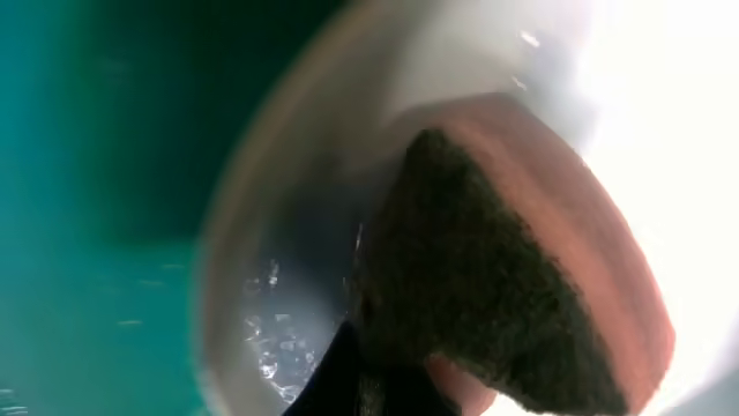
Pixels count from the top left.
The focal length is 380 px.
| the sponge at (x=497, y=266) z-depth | 7 centimeters |
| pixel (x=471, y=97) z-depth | 8 centimeters |
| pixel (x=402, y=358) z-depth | 7 centimeters |
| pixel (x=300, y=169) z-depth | 8 centimeters |
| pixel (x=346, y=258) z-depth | 9 centimeters |
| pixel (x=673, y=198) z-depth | 9 centimeters |
